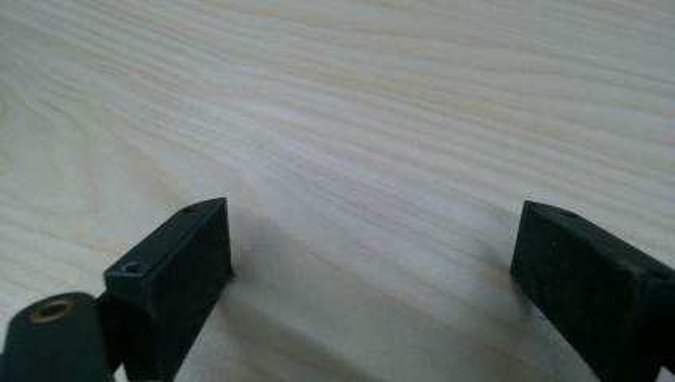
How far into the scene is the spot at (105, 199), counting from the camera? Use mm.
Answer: The depth is 109mm.
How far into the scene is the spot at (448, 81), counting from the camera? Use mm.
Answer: The depth is 133mm.
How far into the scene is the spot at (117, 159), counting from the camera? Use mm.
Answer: The depth is 116mm.
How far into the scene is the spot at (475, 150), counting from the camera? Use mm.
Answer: The depth is 118mm.
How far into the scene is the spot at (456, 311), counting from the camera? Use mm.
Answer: The depth is 92mm.
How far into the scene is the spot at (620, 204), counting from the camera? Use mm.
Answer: The depth is 108mm.
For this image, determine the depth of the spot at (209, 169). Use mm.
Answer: Close to 114mm.
